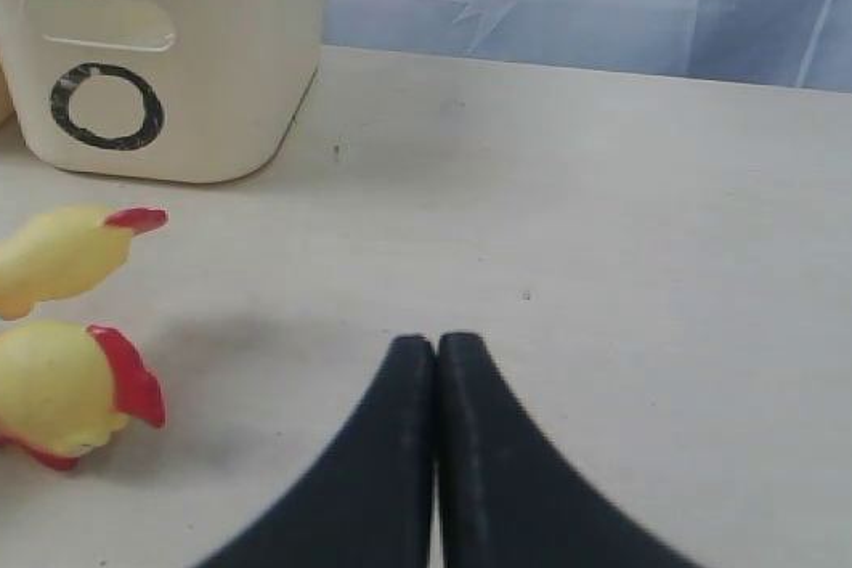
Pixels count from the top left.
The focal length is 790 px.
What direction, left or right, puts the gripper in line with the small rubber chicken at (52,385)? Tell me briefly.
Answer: Left, judging by the image.
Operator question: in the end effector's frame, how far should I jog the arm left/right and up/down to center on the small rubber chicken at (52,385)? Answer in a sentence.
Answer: You'd move 14.0 cm left and 10.2 cm down.
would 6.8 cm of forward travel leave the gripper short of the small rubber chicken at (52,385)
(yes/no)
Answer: Yes
